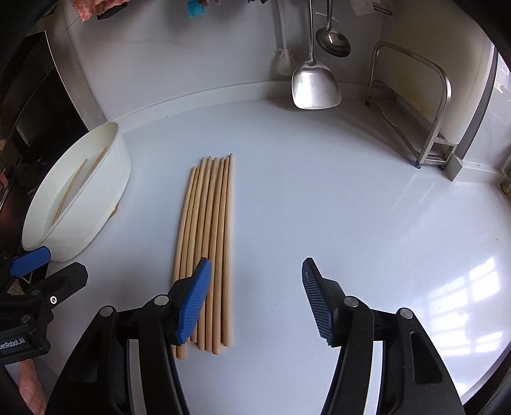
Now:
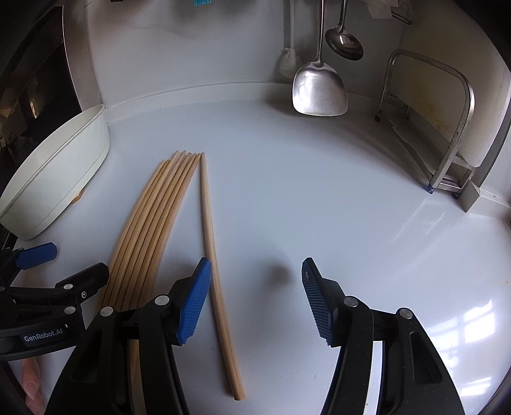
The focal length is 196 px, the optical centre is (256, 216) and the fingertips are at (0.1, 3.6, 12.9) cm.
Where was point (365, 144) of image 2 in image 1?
[360, 130]
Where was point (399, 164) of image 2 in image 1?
[389, 145]
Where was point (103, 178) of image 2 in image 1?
[135, 191]
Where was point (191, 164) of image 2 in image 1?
[223, 168]
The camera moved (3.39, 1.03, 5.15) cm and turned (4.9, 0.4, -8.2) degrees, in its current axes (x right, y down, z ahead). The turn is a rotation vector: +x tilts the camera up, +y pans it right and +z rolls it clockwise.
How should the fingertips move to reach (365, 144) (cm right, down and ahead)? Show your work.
In image 1: (360, 130)
Lens distortion: too large to triangulate
Depth by eye ≈ 24.3 cm
Right of the camera ≈ 16.1 cm
Down from the camera ≈ -10.7 cm
From the fingertips = (right, down, depth) − fingertips = (16.1, -10.7, 24.3) − (0.1, 3.6, 12.9) = (16.0, -14.3, 11.4) cm
Would closing now pinch that exact spot? no
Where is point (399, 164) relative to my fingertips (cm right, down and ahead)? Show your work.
In image 1: (389, 145)
Lens distortion: large, but it mostly cancels out here
Corrected for the turn = (389, 145) rotated by (-4.9, -0.4, 8.2) degrees = (391, 182)
Shift in y = 182 − 164 = 18 px
Pixels from centre = 182 − 216 = -34 px
Depth = (focal length × move down − pixels from centre × move ahead) ÷ shift = (196 × 1.03 − (-34) × 5.15) ÷ 18 = (201.88 − (-175.1)) ÷ 18 = 376.98 ÷ 18 = 20.9 cm
Right of the camera ≈ 19.5 cm
Down from the camera ≈ -7.2 cm
From the fingertips = (right, down, depth) − fingertips = (19.5, -7.2, 20.9) − (0.1, 3.6, 12.9) = (19.4, -10.8, 8.0) cm
Would closing now pinch that exact spot? no
